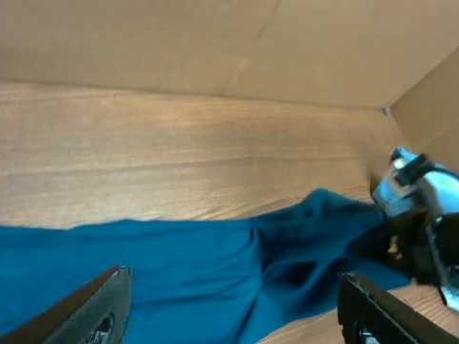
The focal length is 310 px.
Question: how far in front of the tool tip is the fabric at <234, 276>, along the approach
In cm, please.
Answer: 29.6cm

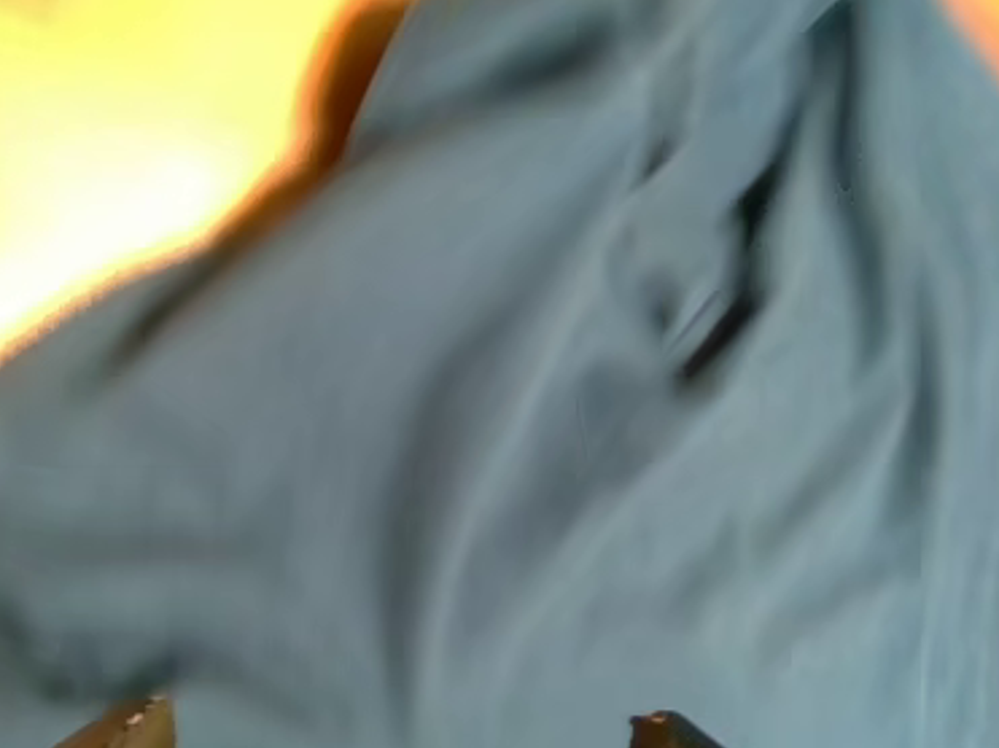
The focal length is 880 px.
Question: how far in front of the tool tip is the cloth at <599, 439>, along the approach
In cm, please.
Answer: 22.7cm

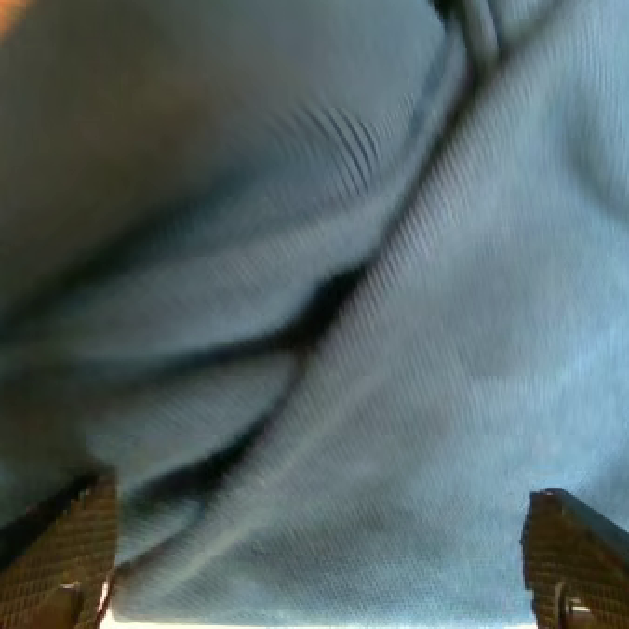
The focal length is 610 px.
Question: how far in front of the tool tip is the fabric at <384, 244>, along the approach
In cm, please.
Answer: 5.2cm

